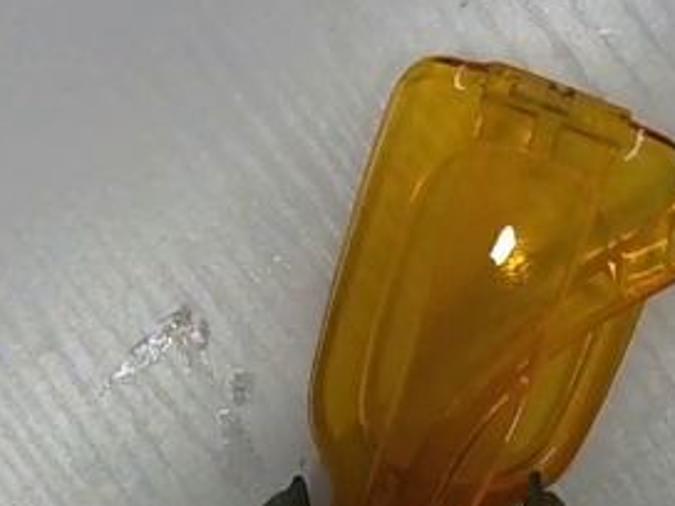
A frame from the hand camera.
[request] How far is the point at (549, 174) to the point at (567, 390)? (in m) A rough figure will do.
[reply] 0.03m
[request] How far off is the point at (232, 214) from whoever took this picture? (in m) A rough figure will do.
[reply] 0.15m
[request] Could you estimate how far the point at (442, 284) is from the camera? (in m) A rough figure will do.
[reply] 0.14m
